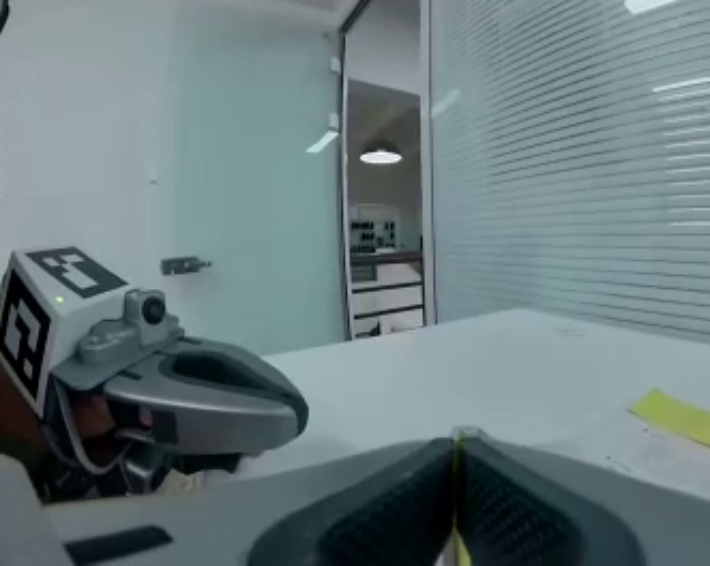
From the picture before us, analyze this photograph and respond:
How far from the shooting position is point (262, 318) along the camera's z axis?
1.710 metres

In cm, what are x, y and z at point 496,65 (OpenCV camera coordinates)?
(32.4, -55.9, 67.1)

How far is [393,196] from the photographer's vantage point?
3.847 metres

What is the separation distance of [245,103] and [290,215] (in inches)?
24.49

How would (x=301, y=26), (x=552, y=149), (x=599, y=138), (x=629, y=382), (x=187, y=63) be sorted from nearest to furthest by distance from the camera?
(x=629, y=382)
(x=599, y=138)
(x=552, y=149)
(x=187, y=63)
(x=301, y=26)

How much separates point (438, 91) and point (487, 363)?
0.873 m

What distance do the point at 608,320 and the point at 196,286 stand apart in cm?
162.5

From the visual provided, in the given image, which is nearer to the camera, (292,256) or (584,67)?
(584,67)

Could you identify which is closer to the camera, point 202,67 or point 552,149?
point 552,149

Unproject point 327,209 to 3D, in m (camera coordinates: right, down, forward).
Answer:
(-0.162, -0.408, 1.825)

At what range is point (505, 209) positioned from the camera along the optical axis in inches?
27.65

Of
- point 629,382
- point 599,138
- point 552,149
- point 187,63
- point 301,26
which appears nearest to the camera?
point 629,382

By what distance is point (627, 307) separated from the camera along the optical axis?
43.6 cm

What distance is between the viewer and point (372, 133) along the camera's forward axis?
3.642 meters

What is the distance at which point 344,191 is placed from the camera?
1.845 m

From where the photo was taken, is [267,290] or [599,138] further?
[267,290]

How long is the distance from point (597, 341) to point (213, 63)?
1.970 meters

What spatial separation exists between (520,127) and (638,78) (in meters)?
0.290

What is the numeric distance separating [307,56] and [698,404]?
215.6cm

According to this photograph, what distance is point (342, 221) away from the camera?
1.856 metres

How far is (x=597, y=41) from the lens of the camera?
41.3 centimetres

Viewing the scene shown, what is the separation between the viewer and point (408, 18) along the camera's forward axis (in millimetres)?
2044

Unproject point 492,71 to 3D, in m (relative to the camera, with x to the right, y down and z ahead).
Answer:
(0.319, -0.548, 0.688)
